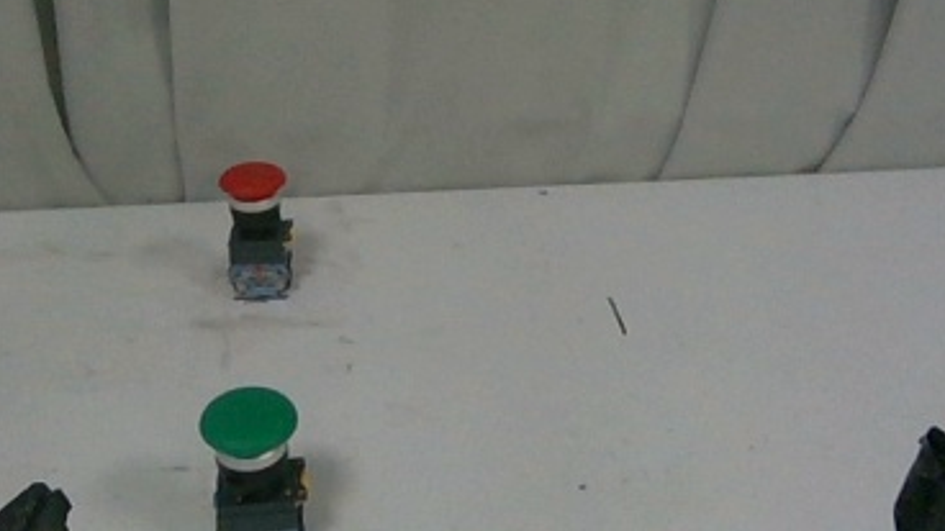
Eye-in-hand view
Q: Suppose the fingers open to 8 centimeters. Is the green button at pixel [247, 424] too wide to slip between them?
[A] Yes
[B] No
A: B
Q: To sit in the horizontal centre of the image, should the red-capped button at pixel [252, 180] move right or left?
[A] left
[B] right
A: B
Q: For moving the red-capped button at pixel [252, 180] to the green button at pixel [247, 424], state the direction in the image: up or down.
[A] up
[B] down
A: B
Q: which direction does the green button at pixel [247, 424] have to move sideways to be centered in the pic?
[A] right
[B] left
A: A
